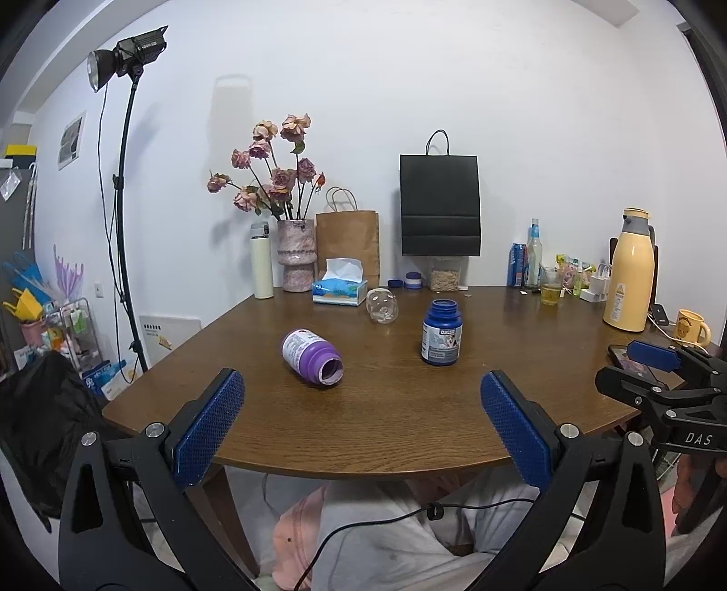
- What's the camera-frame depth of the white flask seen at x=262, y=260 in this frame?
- Depth: 31.5 inches.
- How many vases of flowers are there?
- There is one vase of flowers.
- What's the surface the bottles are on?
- They're on a brown wooden table with a rounded front edge.
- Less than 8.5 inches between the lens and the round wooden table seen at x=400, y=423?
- No
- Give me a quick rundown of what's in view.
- A gripper with blue pads faces a table holding a purple bottle on its side, an upright dark blue bottle and a clear container. Behind them are a vase of flowers, a tissue box, paper bags and assorted bottles, with a yellow thermos and a mug to the right. A lamp on a stand is at the left, and someone's legs show under the table.
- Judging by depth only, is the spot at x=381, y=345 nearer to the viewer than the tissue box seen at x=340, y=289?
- Yes
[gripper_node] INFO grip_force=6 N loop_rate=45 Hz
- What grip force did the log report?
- The log reported a grip force of 6 N.
